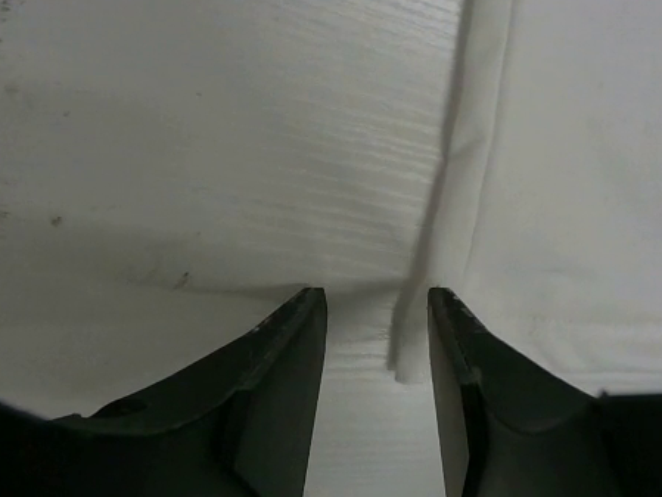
Q: Please report the distance between the fingertips and the white fabric located at column 656, row 217.
A: 98 mm
